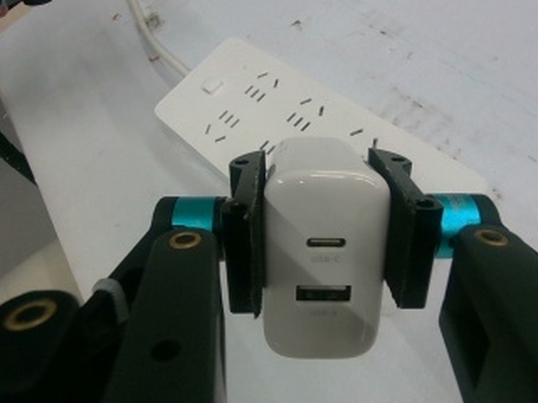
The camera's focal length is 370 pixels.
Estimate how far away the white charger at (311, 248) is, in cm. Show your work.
Real size ≈ 3.1 cm
Endpoints: (266, 247), (384, 250)
Size in the image = √((384 − 266)² + (250 − 247)²) = 118 px
Distance = focal length × real size / size in the image = 370 × 3.1 / 118 = 9.7 cm
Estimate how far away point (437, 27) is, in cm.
27.0
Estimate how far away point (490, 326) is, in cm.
6.2
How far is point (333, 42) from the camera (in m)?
0.291
